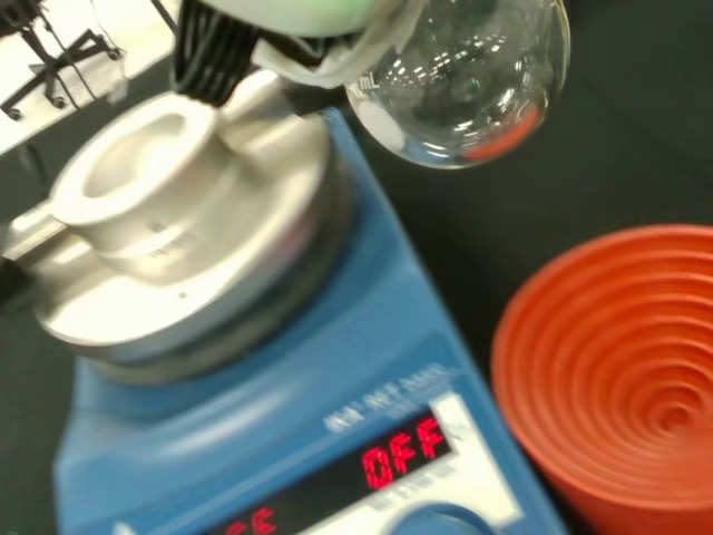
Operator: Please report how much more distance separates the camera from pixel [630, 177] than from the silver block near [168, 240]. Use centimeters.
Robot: 6.2 cm
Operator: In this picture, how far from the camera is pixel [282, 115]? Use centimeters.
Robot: 26.2 cm
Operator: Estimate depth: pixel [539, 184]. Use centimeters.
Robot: 33.8 cm
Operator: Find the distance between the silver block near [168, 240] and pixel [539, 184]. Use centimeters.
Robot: 18.4 cm
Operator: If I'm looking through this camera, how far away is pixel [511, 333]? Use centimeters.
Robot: 22.4 cm
